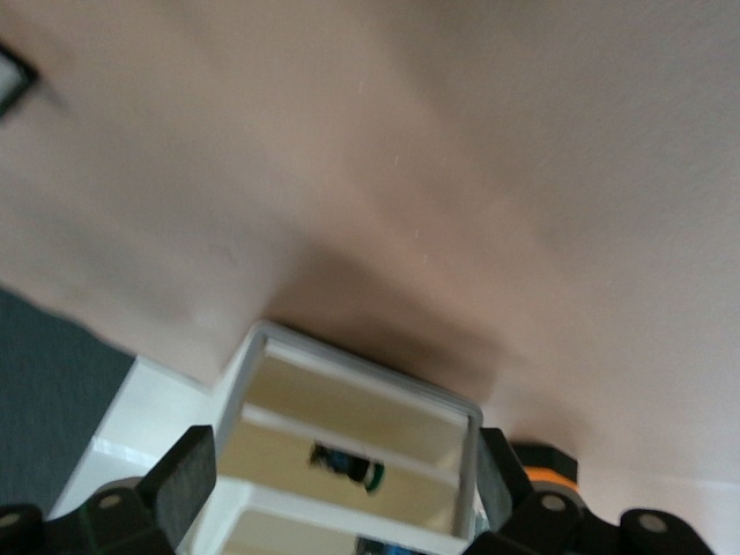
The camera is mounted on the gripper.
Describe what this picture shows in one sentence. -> A blurry view past two black gripper fingers shows a pale surface, a white-and-grey framed unit with shelf-like compartments holding small dark items, and a dark grey area at the left.
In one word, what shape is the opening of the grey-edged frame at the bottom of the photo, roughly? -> Rectangular
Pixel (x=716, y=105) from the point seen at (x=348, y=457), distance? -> The distance from pixel (x=716, y=105) to the point seen at (x=348, y=457) is 42.7 centimetres.
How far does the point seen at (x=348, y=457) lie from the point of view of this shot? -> The range from the camera to the point seen at (x=348, y=457) is 47.3 centimetres.
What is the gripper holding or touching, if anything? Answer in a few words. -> Nothing that can be seen.
